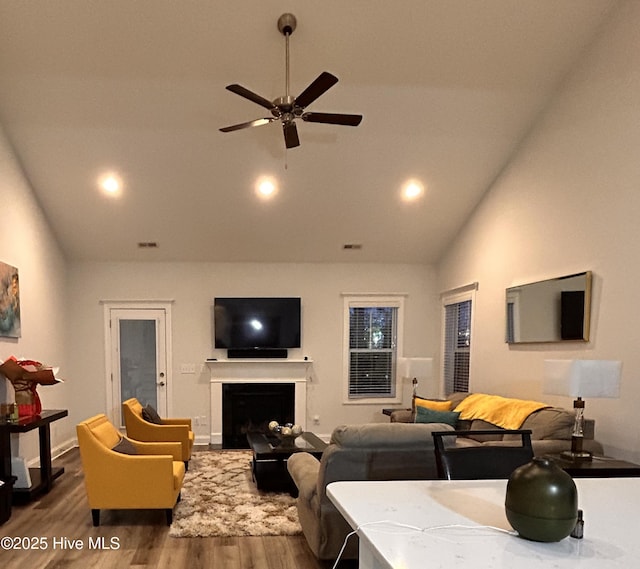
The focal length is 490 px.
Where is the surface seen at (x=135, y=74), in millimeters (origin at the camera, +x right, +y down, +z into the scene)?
(-1746, -1987, 4590)

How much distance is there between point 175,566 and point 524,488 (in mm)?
2794

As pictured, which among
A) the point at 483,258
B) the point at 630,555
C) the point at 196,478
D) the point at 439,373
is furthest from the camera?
the point at 439,373

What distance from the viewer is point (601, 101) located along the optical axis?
4133mm

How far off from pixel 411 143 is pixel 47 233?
15.6 ft

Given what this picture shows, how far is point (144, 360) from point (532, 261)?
5447 millimetres

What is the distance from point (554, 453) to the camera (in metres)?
3.72

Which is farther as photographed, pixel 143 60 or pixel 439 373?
pixel 439 373

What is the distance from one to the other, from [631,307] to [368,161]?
3101mm

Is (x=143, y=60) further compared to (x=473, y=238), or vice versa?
(x=473, y=238)

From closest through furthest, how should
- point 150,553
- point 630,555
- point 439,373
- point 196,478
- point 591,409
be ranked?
point 630,555, point 150,553, point 591,409, point 196,478, point 439,373

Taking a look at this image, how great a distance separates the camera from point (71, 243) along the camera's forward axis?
266 inches

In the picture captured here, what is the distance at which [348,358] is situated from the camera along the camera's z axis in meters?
7.45

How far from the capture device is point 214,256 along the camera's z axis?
718cm

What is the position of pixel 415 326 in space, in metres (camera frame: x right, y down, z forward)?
(1.50, 0.66, 7.60)

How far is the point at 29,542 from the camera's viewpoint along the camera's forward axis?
12.0 ft

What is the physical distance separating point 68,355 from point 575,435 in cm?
652

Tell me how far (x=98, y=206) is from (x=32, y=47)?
215 centimetres

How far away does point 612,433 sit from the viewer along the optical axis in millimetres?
3818

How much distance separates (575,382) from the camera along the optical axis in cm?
333

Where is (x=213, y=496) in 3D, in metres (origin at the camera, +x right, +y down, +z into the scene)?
(-1.02, 2.02, 4.62)

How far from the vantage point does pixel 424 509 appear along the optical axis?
1582 mm

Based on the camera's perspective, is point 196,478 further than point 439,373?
No
